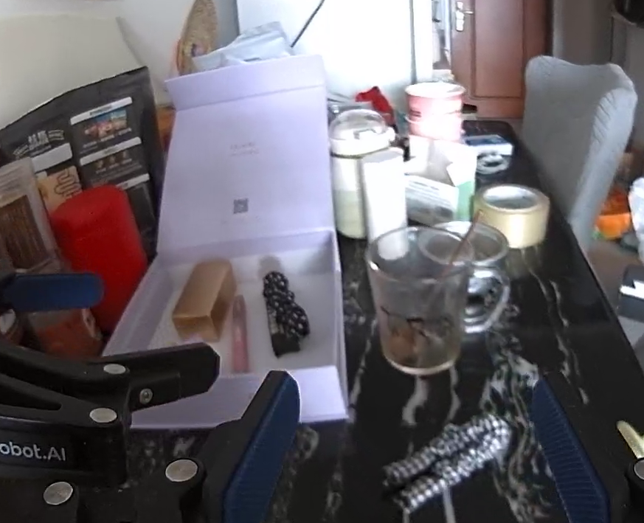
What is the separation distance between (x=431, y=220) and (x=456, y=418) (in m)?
0.33

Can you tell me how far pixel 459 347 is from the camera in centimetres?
38.7

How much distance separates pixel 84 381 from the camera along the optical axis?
4.49 inches

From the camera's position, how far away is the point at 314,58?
1.843 feet

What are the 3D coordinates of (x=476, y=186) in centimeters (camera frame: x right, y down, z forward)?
(25.8, -12.8, 72.6)

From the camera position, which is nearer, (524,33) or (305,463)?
(305,463)

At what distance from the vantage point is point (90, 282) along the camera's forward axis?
22.1cm

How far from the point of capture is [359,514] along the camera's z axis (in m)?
0.28

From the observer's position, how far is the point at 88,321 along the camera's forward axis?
44.9 cm

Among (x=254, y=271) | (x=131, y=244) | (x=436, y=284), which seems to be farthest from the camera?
(x=254, y=271)

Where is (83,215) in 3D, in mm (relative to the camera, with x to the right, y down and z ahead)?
(-262, -47, 445)

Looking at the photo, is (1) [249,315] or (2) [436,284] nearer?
(2) [436,284]

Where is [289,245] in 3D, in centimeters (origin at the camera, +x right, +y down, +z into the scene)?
(-3.8, -1.9, 52.9)

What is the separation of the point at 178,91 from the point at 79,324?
342 mm

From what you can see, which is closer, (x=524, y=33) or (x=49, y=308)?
(x=49, y=308)

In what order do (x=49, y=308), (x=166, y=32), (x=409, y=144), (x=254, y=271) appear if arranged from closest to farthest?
(x=49, y=308)
(x=254, y=271)
(x=409, y=144)
(x=166, y=32)

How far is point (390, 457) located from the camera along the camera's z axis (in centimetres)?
32.0

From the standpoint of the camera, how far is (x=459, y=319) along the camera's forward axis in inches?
14.23

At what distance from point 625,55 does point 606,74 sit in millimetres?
1895

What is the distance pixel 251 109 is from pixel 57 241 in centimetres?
30.9

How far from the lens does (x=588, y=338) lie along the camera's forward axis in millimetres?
382

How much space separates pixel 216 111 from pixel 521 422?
540 mm

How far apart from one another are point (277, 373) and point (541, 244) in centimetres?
52.0
